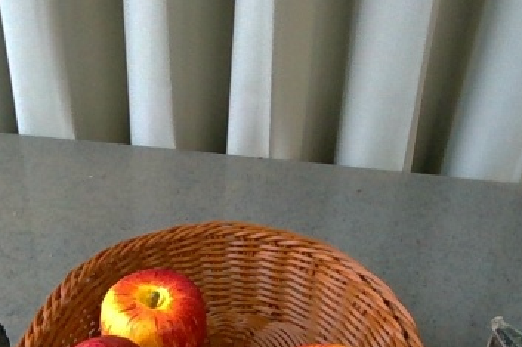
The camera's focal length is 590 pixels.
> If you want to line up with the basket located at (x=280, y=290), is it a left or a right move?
right
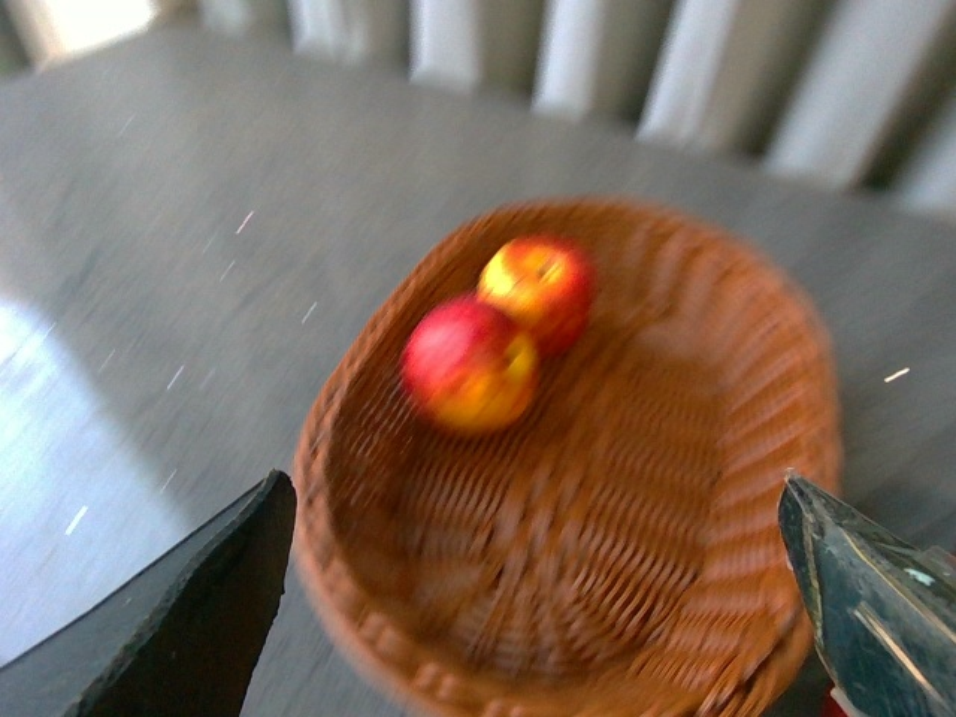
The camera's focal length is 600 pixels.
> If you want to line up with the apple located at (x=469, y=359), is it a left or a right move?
left
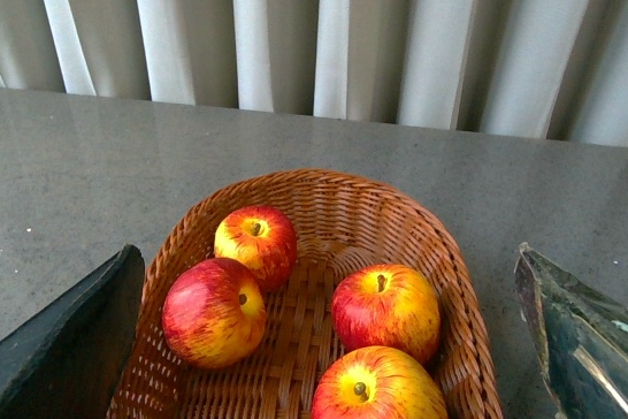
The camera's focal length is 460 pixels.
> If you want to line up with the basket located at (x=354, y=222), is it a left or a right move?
right
